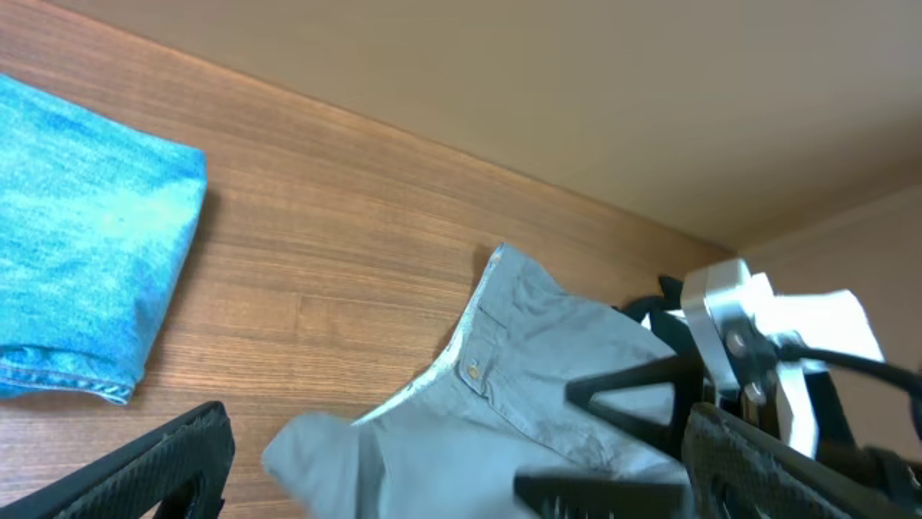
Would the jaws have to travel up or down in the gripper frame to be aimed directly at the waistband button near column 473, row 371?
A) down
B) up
A
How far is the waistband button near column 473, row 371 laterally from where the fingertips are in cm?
right by 1.3 centimeters
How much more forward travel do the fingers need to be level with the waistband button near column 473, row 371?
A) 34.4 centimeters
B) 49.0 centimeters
A
